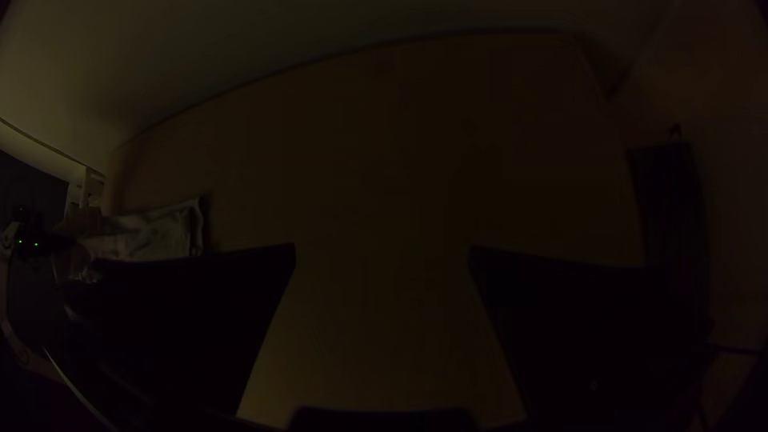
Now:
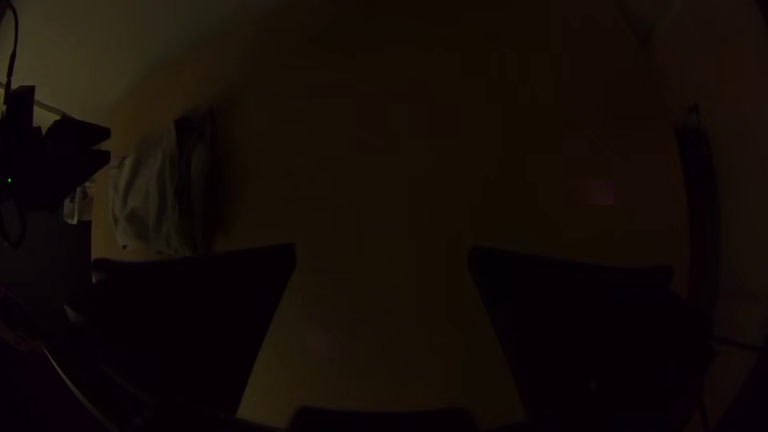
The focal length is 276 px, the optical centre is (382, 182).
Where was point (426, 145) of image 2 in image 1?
[402, 231]
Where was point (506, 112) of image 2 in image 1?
[471, 199]
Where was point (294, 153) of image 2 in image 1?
[291, 232]
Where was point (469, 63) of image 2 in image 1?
[440, 152]
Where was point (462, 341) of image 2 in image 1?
[435, 381]
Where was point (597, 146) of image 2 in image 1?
[553, 221]
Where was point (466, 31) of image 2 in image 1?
[439, 117]
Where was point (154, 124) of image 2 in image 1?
[155, 182]
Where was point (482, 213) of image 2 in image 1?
[448, 286]
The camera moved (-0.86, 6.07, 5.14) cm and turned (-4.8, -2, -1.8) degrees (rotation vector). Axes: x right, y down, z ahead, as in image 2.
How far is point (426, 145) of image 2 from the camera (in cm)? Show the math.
Same point in image 1: (402, 231)
Lens distortion: small
With the camera's turn undone = (402, 231) rotated by (4.8, 2, 1.8) degrees = (410, 208)
Parallax in y = 208 - 145 = 63 px
Pixels from centre = 208 - 182 = 26 px
Depth = (focal length · move down - pixels from centre · move ahead) / parallax = (276 · 6.07 - 26 · 5.14) / 63 = (1675.32 - 133.64) / 63 = 1541.68 / 63 = 24.5 cm
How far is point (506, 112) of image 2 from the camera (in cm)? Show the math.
Same point in image 1: (471, 199)
Lens distortion: too large to triangulate
Depth by eye ≈ 22.6 cm
